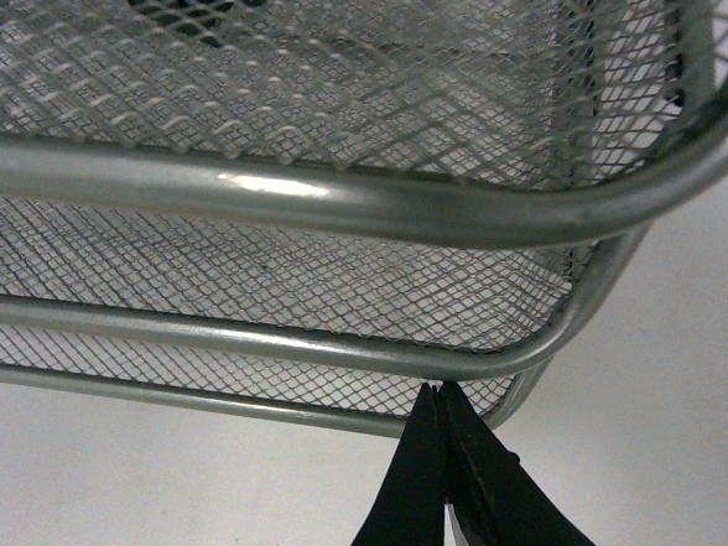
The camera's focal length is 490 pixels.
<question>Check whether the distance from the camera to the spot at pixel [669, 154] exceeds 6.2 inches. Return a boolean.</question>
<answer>False</answer>
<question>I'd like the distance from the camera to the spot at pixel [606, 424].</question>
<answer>7.3 inches.</answer>
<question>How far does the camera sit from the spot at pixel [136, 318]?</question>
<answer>4.0 inches.</answer>
